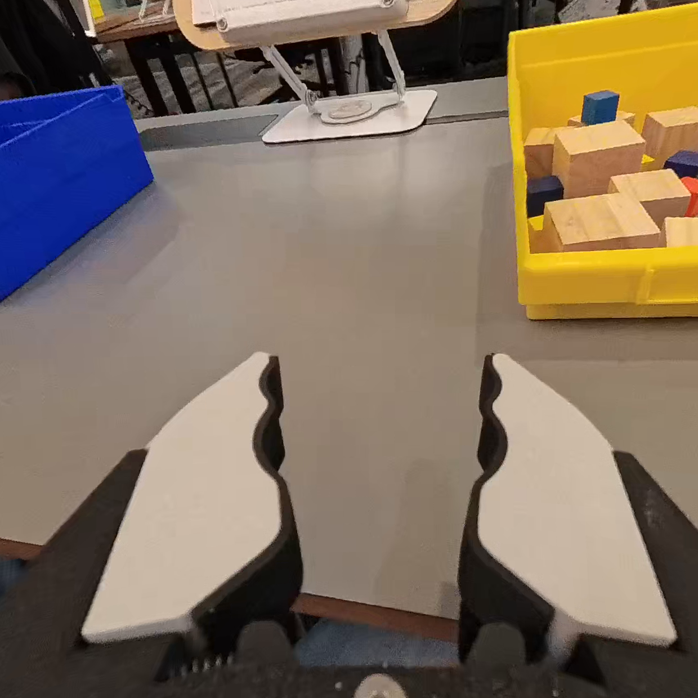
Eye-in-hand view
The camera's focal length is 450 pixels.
**In this picture, how far from the camera is the spot at pixel (90, 285) (cm)?**
44.5 centimeters

**In this picture, how far from the camera is the spot at pixel (336, 605) (cm)?**
18.4 centimeters

**In this picture, how far from the camera is the spot at pixel (85, 121) (cm)?**
52.9 centimeters

**In this picture, how far from the camera is the spot at pixel (87, 559) (cm)?**
6.9 centimeters

**In this picture, how far from the camera is the spot at pixel (57, 476) (cm)?**
26.9 centimeters

**In this picture, how far from the camera is the spot at pixel (532, 125) (cm)?**
44.9 centimeters

**Tell me how far into the scene the spot at pixel (116, 439) sits, measured from the camera. (Unit: cm)**
28.2 centimeters

